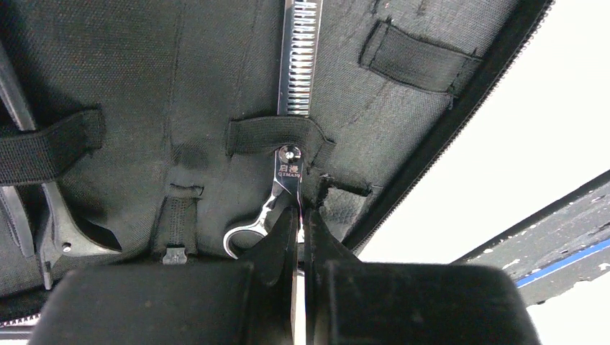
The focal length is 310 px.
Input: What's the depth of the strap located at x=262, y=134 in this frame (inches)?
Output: The strap located at x=262, y=134 sits about 4.7 inches away.
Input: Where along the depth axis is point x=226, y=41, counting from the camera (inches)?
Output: Looks like 4.0 inches.
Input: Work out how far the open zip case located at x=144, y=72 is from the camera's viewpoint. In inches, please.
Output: I'd estimate 4.1 inches.
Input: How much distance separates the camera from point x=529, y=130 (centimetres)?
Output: Close to 14.1 centimetres.
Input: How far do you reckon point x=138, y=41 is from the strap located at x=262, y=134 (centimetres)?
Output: About 5.1 centimetres.
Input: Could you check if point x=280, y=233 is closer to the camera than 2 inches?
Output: no
